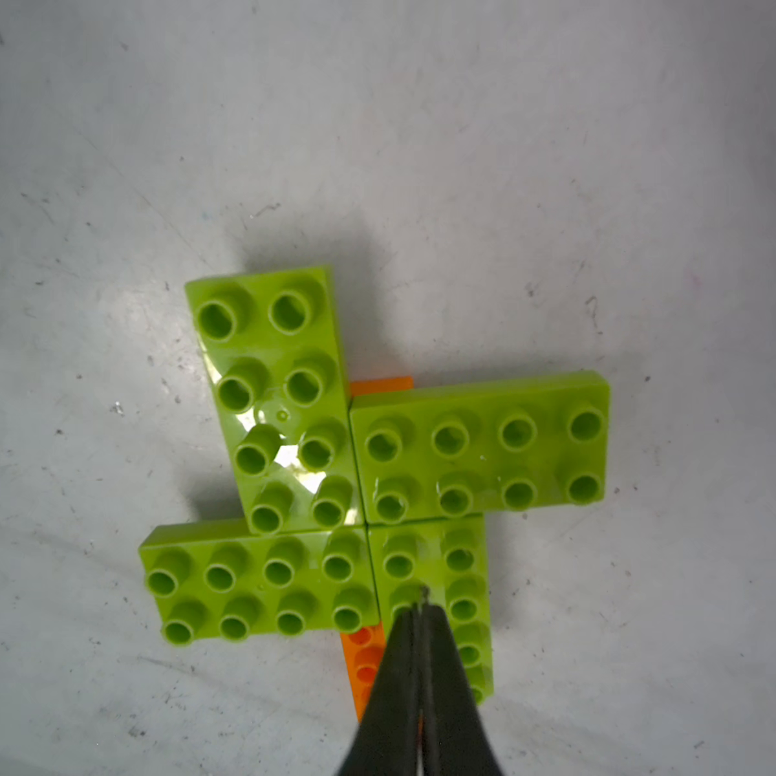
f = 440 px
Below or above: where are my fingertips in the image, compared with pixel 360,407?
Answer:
below
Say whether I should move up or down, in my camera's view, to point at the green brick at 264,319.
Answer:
up
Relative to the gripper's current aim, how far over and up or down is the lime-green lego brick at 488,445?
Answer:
1.5cm right / 2.8cm up
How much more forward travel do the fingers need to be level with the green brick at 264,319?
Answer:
3.1cm
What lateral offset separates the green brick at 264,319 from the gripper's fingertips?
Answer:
3.7cm left
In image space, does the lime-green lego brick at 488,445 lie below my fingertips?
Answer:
no
